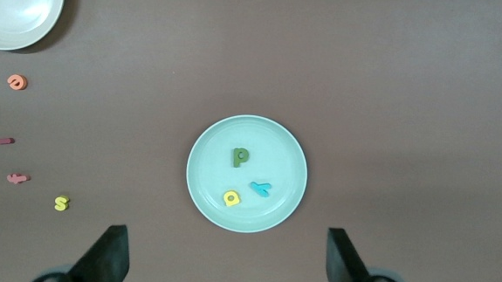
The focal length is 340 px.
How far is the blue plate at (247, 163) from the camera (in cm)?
56.6
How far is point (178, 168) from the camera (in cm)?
58.3
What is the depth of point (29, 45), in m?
0.55
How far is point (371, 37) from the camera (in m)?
0.56
